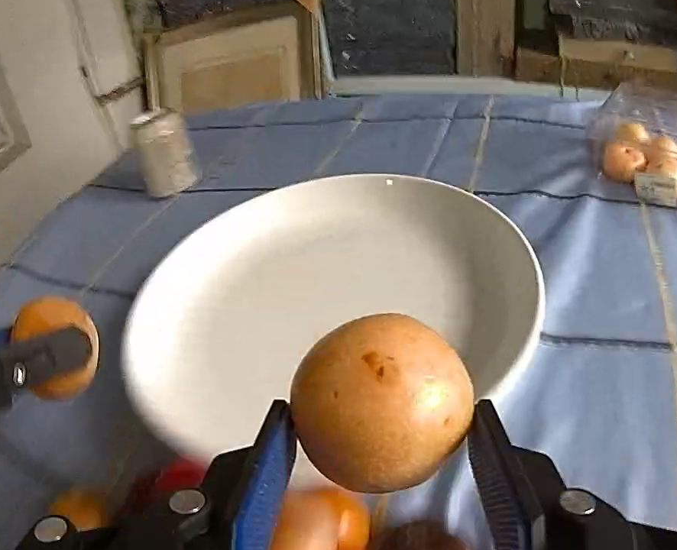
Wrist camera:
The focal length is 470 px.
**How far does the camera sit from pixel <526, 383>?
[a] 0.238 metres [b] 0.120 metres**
[a]

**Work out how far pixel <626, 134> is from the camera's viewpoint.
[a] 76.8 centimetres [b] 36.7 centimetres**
[b]

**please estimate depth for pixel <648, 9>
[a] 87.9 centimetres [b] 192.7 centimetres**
[a]

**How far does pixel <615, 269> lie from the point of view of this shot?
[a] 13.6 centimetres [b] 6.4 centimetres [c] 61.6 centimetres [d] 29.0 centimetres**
[d]

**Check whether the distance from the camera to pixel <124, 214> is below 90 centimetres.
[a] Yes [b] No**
[a]

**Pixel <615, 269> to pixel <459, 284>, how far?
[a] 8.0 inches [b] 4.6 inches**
[b]

